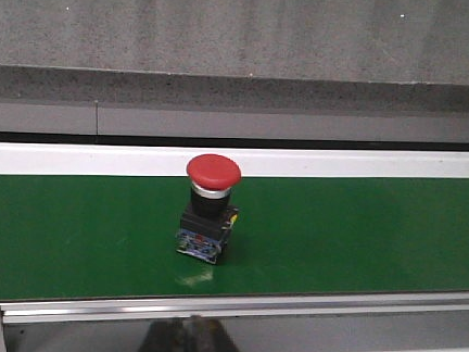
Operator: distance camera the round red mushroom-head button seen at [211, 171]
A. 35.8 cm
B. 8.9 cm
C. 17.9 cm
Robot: A.
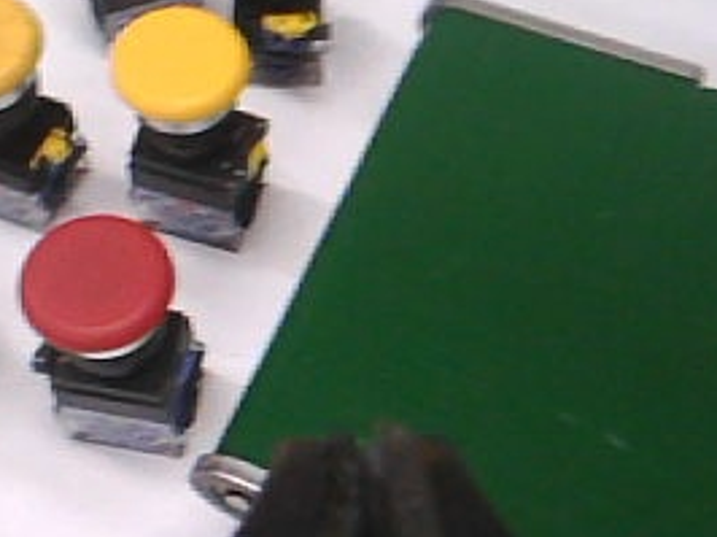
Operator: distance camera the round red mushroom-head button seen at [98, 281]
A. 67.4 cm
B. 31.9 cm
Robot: B.
